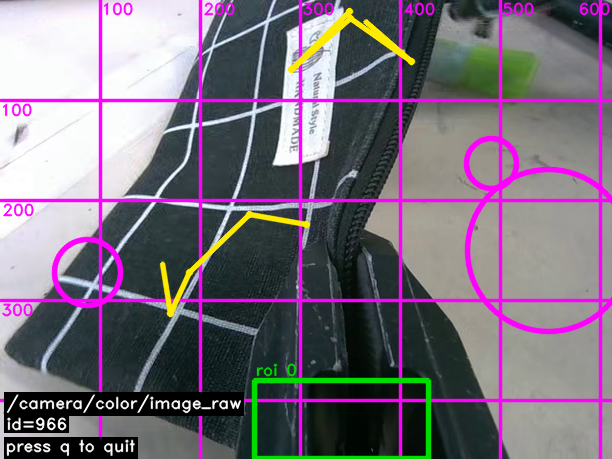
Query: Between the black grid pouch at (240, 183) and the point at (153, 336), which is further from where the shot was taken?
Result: the black grid pouch at (240, 183)
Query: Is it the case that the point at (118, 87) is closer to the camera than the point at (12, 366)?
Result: nope
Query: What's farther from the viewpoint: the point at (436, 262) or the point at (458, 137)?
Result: the point at (458, 137)
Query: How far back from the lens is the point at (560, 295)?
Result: 5.1 inches
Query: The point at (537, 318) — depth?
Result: 4.9 inches
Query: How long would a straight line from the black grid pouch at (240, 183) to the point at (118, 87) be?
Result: 5.0 inches
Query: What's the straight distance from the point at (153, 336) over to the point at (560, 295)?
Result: 5.4 inches
